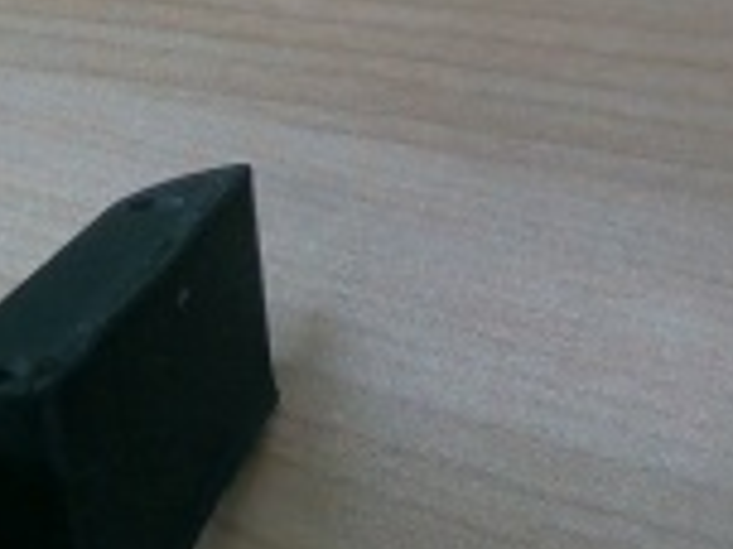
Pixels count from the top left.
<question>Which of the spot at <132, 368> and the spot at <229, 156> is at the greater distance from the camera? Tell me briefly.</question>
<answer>The spot at <229, 156> is the more distant one.</answer>
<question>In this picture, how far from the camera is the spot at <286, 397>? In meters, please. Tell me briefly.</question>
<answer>0.107 metres from the camera.</answer>
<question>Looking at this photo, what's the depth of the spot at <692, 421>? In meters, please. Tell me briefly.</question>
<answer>I'd estimate 0.098 metres.</answer>
